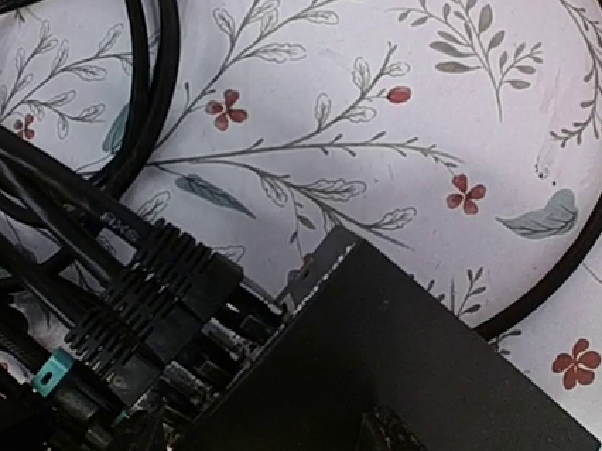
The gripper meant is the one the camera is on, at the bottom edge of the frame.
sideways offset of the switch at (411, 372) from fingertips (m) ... 0.031 right
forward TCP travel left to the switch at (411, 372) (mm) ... 6
